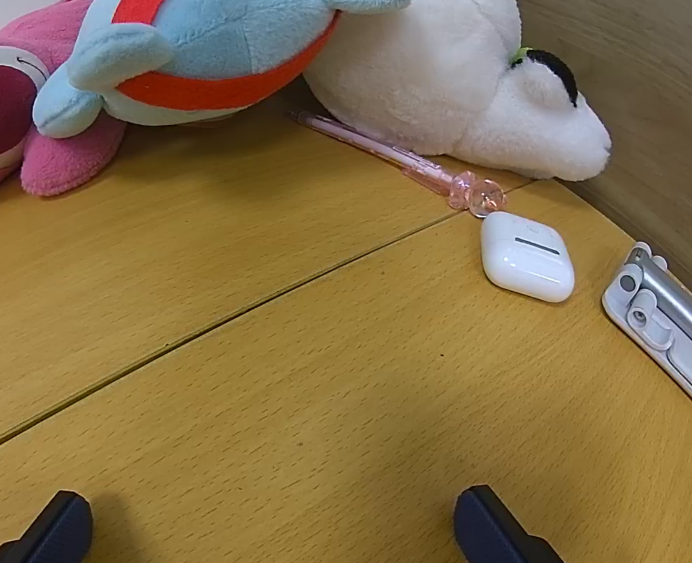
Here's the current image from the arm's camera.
Find the distance between the spot at <593, 358> and the camera. I need it in m.
=> 0.152 m
Is the distance from the camera to the spot at <343, 450> greater than the distance to the spot at <591, 305>? Yes or no?
=> no
What is the depth value of the spot at <35, 495>? I need it in m.
=> 0.084 m
